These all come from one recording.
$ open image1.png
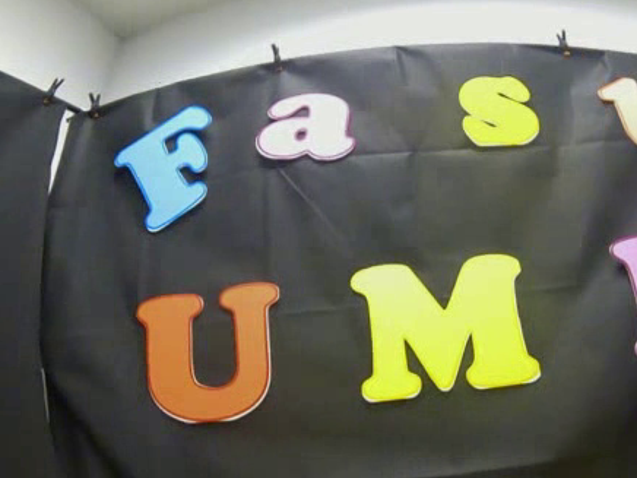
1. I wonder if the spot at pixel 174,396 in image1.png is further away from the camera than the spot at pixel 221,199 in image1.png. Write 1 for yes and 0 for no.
0
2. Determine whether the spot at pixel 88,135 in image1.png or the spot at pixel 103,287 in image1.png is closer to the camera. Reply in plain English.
the spot at pixel 103,287 in image1.png
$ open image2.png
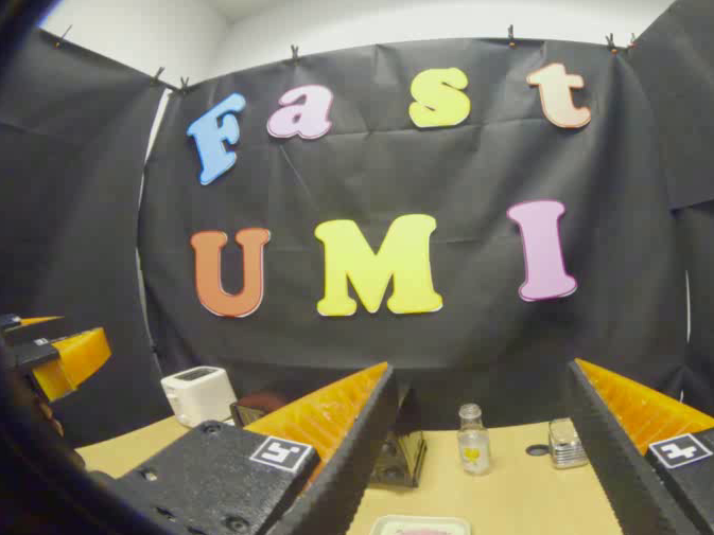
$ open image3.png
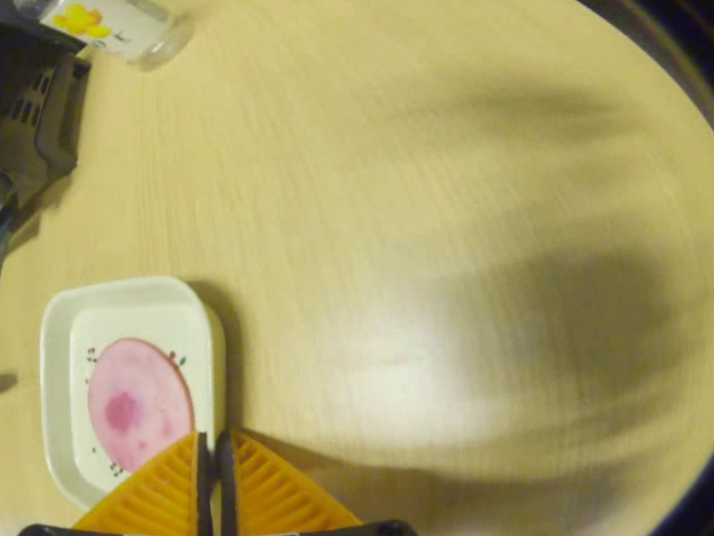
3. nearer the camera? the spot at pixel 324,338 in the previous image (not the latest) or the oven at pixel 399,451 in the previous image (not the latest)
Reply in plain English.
The oven at pixel 399,451 in the previous image (not the latest), I think.
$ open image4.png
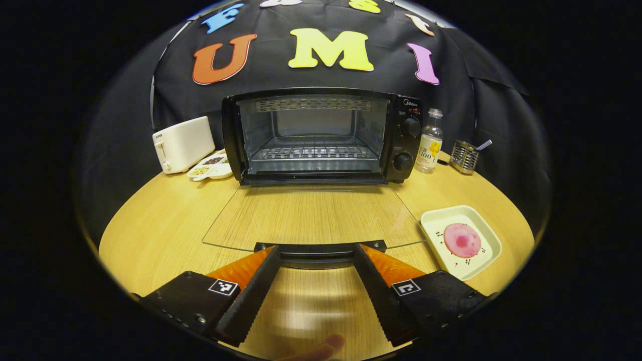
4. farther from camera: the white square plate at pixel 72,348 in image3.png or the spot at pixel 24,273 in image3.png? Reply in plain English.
The spot at pixel 24,273 in image3.png, I'd say.
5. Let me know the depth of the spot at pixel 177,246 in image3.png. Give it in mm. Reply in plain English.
It's 172 millimeters away.
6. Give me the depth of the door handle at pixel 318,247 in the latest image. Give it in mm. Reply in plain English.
The depth is 149 millimeters.
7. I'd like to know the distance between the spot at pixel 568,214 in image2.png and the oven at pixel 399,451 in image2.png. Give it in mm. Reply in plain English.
I'd say 777 millimeters.
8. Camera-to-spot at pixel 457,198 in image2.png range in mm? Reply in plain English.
It's roughly 871 millimeters from the lens.
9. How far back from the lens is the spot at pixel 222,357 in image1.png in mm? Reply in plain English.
Depth: 861 millimeters.
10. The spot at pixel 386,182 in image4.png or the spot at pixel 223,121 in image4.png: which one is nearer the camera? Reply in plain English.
The spot at pixel 223,121 in image4.png.
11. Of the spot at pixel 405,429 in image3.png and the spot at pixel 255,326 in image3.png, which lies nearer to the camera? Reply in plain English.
The spot at pixel 405,429 in image3.png.
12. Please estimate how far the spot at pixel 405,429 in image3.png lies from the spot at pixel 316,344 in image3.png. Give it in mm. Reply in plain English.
Around 50 millimeters.
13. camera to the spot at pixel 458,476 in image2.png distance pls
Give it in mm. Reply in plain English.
Maybe 561 millimeters.
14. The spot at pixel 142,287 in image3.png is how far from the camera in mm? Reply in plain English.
That's 147 millimeters.
